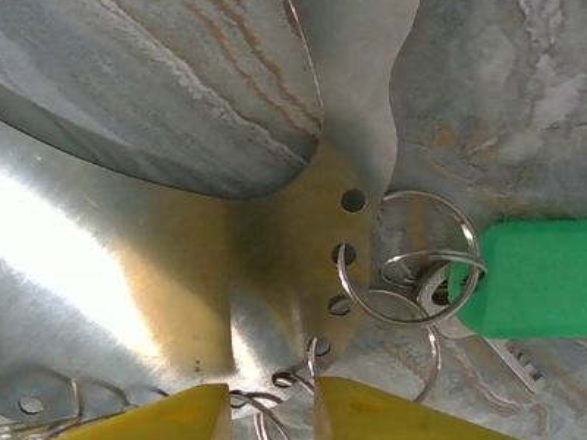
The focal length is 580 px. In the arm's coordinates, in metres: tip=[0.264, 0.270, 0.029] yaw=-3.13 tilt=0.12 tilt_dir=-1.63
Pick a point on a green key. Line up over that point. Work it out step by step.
Green key: pixel (564, 277)
Where the gripper would land: (272, 356)
Error right in the image: about 0.050 m
Error up in the image: about 0.016 m
Image right, in the arm's axes = (cos(yaw), sin(yaw)) = (cos(-3.13), sin(-3.13)) = (-1.000, -0.012)
Image up, in the arm's axes = (-sin(yaw), cos(yaw)) = (0.012, -1.000)
Move = error right * image right + error up * image up = 0.050 * (-1.000, -0.012) + 0.016 * (0.012, -1.000) = (-0.050, -0.017) m
Goal = tip + move = (0.264, 0.270) + (-0.050, -0.017) = (0.214, 0.253) m
Distance to move = sqrt((-0.050)^2 + (-0.017)^2) = 0.053 m
Already lined up (within 0.02 m)? 0.053 >= 0.02, so no
